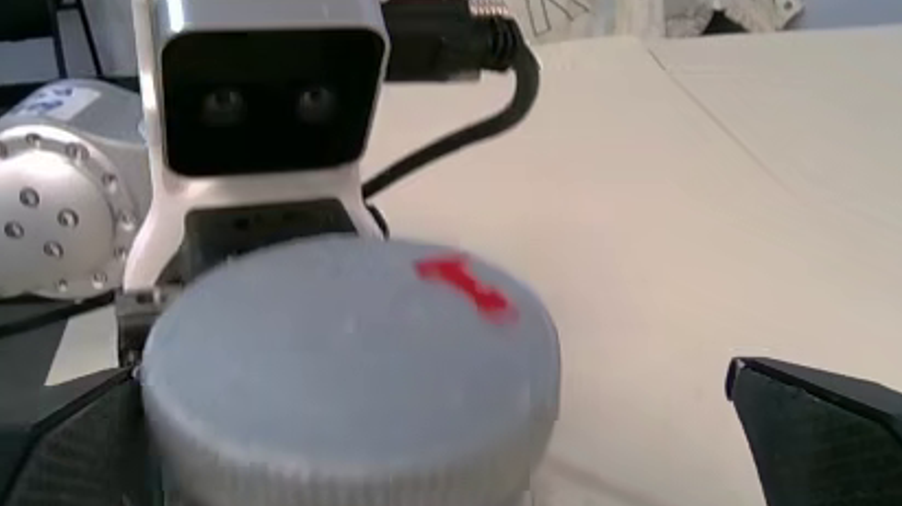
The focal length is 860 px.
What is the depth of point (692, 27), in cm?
108.1
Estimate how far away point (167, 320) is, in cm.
10.4
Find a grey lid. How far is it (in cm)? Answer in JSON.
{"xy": [338, 382], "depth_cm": 9.2}
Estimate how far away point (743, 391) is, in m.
0.100
